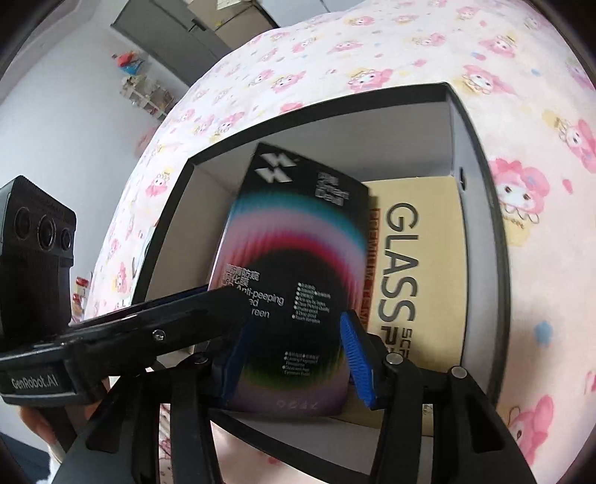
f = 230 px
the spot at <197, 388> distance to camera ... 0.06 m
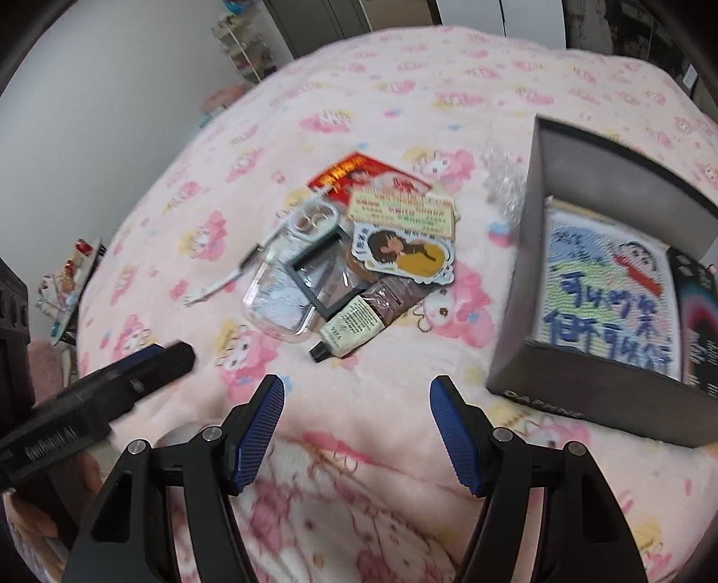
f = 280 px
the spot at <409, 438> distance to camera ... 0.18 m
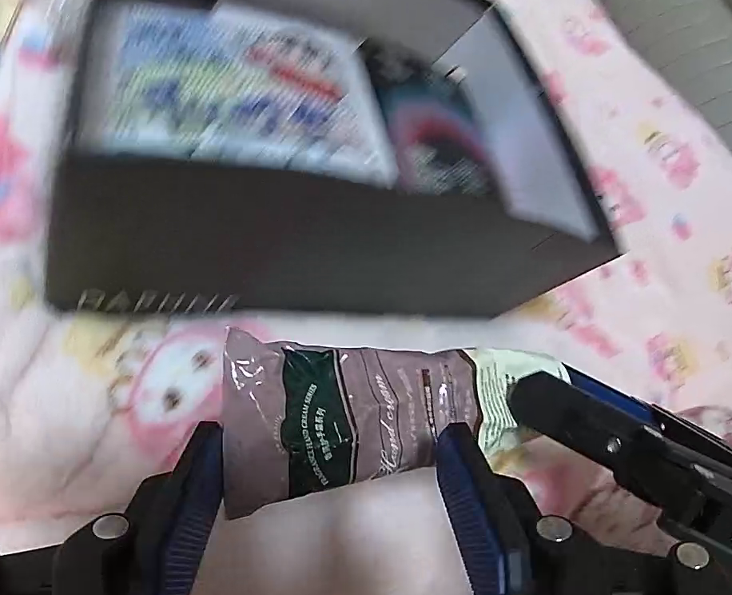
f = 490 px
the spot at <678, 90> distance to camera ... 0.74 m
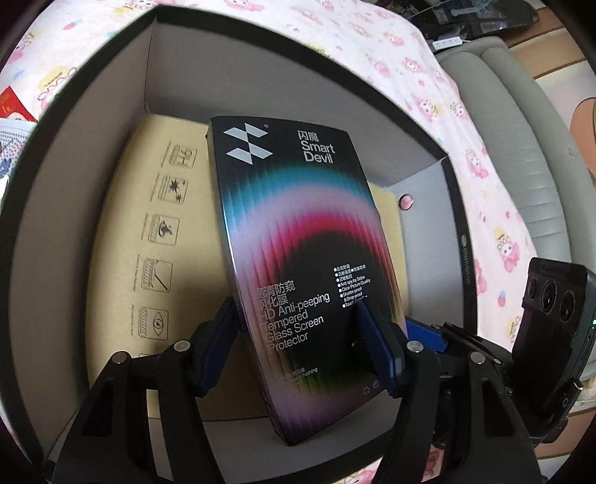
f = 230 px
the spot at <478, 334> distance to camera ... 0.28 m
